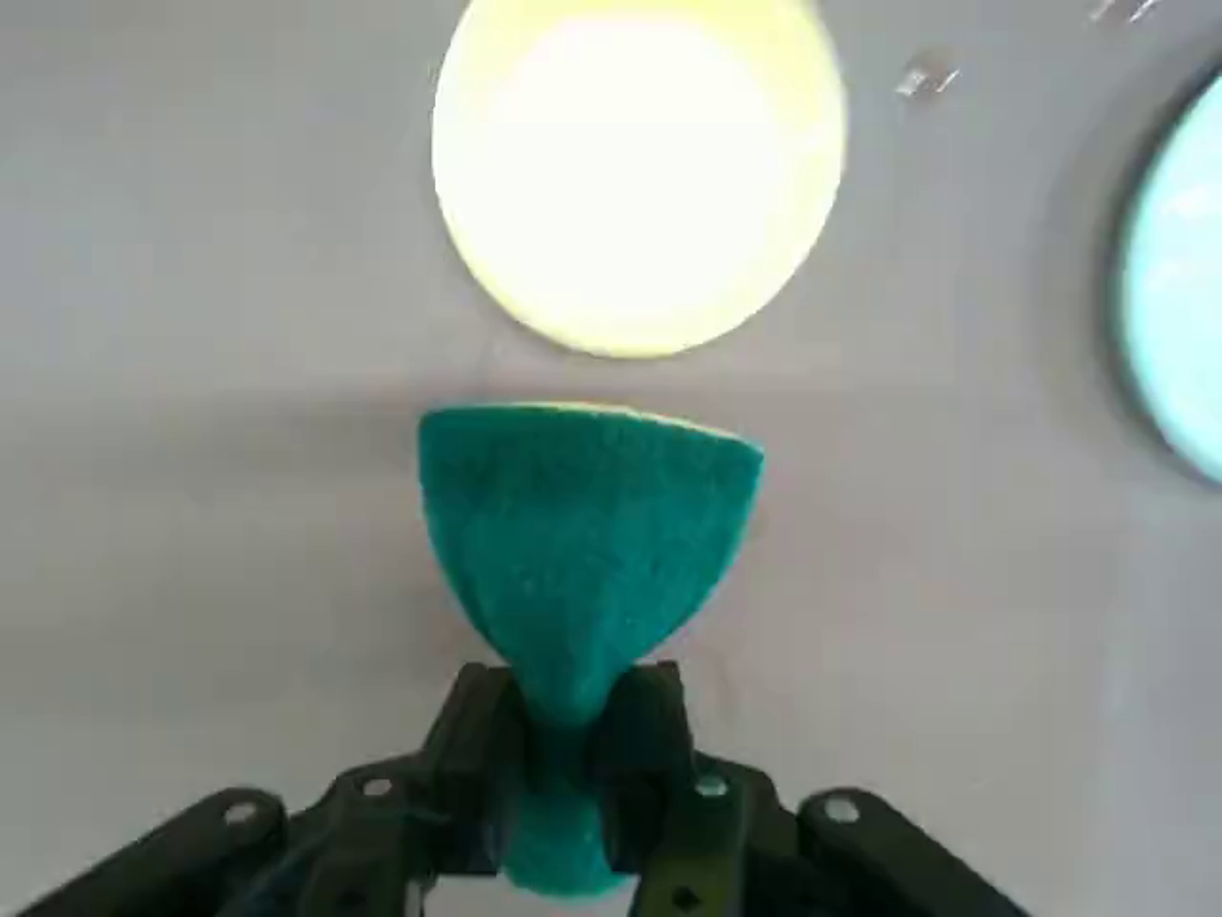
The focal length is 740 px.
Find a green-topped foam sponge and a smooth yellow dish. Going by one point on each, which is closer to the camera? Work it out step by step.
Green-topped foam sponge: pixel (587, 524), depth ≈ 12.3 cm
Smooth yellow dish: pixel (638, 153), depth ≈ 25.5 cm
Compare the depths: 12.3 < 25.5
Answer: green-topped foam sponge
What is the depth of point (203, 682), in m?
0.30
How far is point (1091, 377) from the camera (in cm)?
29.1
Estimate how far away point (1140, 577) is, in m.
0.31
